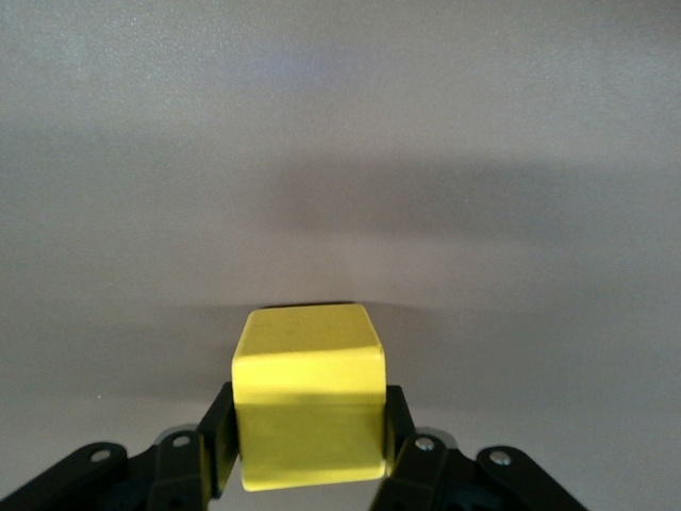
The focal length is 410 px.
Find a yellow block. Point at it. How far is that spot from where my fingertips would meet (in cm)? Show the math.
Where the fingertips would meet: at (316, 407), depth ≈ 16.4 cm
Yellow block: at (309, 364), depth ≈ 14.3 cm
Forward = object depth - fingertip depth = 14.3 - 16.4 = -2.1 cm
Right of the fingertips ≈ -0.1 cm
Down from the fingertips ≈ -2.2 cm
Total distance = √(forward² + right² + down²) = √((-2.1)² + (-0.1)² + (-2.2)²) = 3.0 cm
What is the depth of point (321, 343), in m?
0.150
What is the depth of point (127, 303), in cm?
18.0
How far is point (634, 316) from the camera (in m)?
0.193
